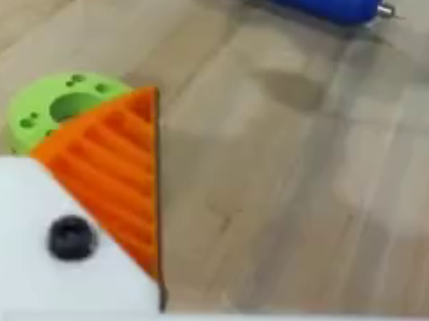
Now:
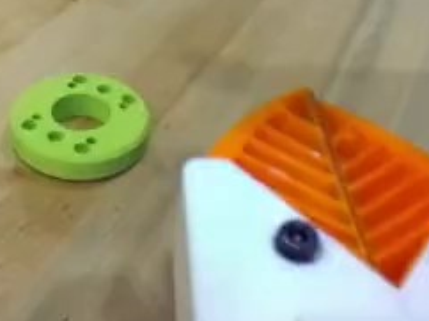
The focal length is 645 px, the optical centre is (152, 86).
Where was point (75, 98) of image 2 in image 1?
[73, 97]
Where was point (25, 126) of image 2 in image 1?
[23, 125]
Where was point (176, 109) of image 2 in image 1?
[174, 108]
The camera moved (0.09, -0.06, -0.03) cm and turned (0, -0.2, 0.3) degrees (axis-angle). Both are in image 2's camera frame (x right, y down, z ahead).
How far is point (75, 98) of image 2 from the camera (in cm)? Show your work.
Same point in image 1: (73, 97)
Lens distortion: small
With the camera's turn undone = (73, 97) rotated by (0, 0.2, -0.3) degrees = (75, 97)
Shift in y = 97 - 98 = -1 px, too small to triangulate
Depth ≈ 42.8 cm
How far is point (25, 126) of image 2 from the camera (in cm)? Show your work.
Same point in image 1: (23, 125)
Lens distortion: small
With the camera's turn undone = (23, 125) rotated by (0, 0.2, -0.3) degrees = (26, 126)
Shift in x = 26 - 25 = 1 px, too small to triangulate
Depth ≈ 40.2 cm
